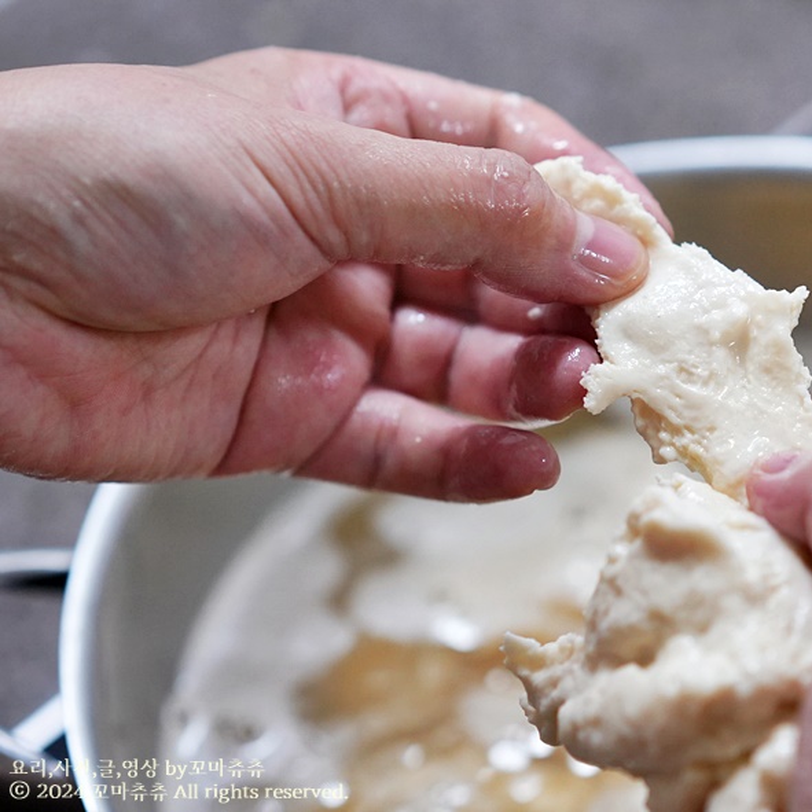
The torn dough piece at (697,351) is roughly thirty-nine millimetres across.
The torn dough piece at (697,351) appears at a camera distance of two hundred fifty millimetres.
